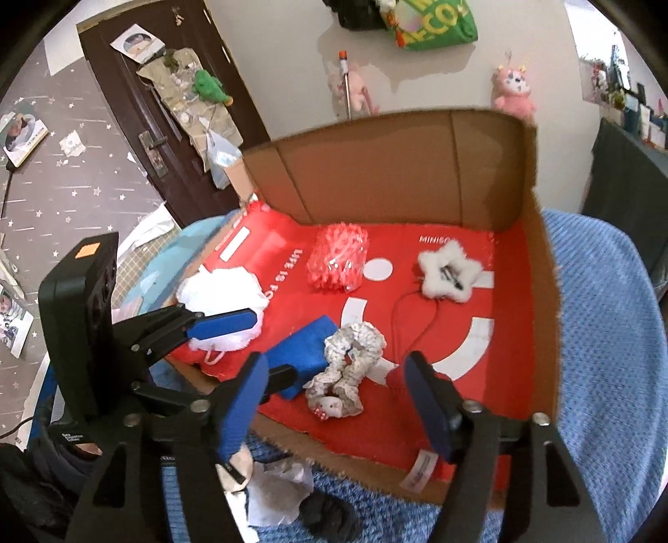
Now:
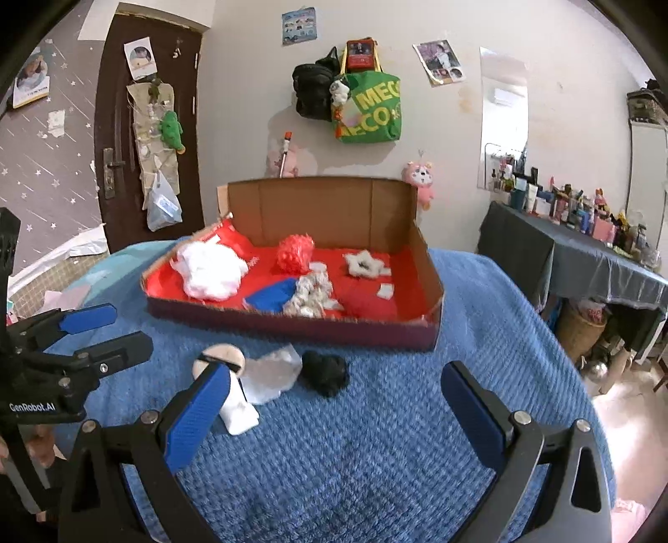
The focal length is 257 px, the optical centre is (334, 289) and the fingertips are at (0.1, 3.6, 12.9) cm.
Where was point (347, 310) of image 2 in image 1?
[400, 400]
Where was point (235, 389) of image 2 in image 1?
[234, 511]
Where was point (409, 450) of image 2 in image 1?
out of view
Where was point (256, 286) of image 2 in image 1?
[279, 330]
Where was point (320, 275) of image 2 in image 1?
[361, 331]
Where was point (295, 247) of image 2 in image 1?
[332, 257]
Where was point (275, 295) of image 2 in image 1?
[298, 357]
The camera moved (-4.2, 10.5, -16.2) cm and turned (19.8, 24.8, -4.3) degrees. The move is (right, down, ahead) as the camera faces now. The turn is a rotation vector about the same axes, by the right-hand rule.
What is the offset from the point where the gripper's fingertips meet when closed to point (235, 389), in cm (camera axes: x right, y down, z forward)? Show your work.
In image 1: (234, 511)
Lens distortion: too large to triangulate
Depth by eye ≈ 18.4 cm
Right of the camera ≈ -8.0 cm
Down from the camera ≈ 8.0 cm
From the fingertips = (right, down, depth) − fingertips = (-8.0, 8.0, 18.4) − (0.1, 3.6, 12.9) = (-8.1, 4.4, 5.5) cm
Between the fingers? no
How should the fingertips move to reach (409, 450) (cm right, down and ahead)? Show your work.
In image 1: out of view, so can't triangulate
Depth by eye ≈ 15.4 cm
Right of the camera ≈ 5.4 cm
Down from the camera ≈ 11.7 cm
From the fingertips = (right, down, depth) − fingertips = (5.4, 11.7, 15.4) − (0.1, 3.6, 12.9) = (5.3, 8.1, 2.5) cm
Between the fingers? no
